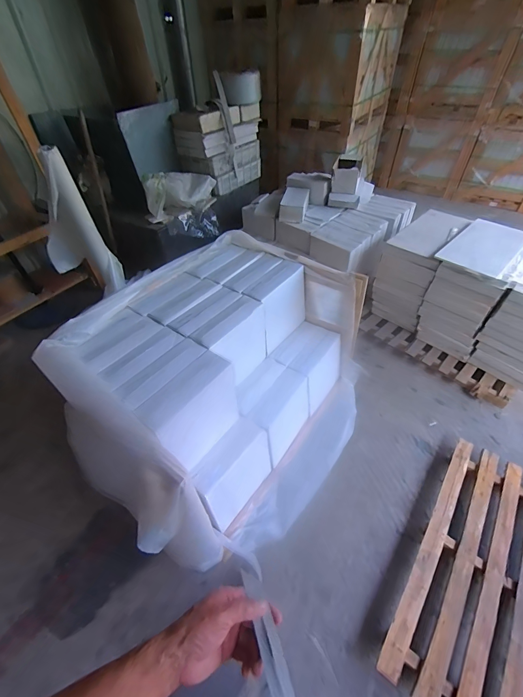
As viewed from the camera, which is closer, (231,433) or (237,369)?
(231,433)

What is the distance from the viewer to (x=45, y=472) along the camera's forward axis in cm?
162.2

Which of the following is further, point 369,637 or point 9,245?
point 9,245

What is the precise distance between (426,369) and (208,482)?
5.111ft

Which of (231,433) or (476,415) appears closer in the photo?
(231,433)

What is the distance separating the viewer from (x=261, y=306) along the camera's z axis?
127.5 centimetres

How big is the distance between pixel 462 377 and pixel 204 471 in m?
1.618

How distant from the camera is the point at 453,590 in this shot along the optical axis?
116.4 centimetres

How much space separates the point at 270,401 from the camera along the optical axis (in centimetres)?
131.3

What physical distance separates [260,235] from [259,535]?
1.985m

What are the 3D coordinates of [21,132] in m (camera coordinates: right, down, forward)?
(-1.364, -1.226, 1.781)

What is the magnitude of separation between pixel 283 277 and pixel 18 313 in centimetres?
208.6

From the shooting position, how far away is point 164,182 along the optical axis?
7.651 ft

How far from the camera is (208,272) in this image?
1451 millimetres

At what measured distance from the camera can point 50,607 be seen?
4.130 feet

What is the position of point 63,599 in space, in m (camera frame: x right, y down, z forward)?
(-0.805, 1.020, 1.276)

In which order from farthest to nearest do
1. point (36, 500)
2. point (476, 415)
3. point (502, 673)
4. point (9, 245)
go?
point (9, 245) > point (476, 415) > point (36, 500) > point (502, 673)

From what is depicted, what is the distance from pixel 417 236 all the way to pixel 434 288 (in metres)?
0.380

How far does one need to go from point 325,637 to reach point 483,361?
5.276 feet

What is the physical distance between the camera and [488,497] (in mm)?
1381

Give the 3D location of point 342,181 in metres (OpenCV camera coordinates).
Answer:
(0.603, -1.247, 2.339)

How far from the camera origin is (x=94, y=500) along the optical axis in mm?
1511

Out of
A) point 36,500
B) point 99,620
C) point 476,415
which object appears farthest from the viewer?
point 476,415
